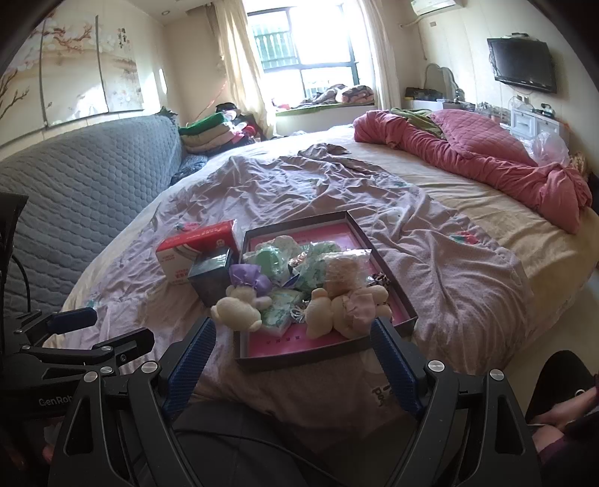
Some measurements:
checking depth order, point (355, 445) or point (428, 283) nearer the camera?
point (355, 445)
In this photo, does point (125, 392) lie less than 3 cm from the point the shot was taken from? Yes or no?
no
Please identify which of point (479, 217) and point (195, 208) is nearest the camera.
point (479, 217)
In this photo, does point (169, 129) lie less than 65 cm from the point the shot was taken from? Yes or no?
no
Estimate the camera's range to point (289, 206). Give it in centimetres.
62.2 cm
Point (125, 392) is how far from point (355, 445)? Give it in centimetres.
31.2 cm
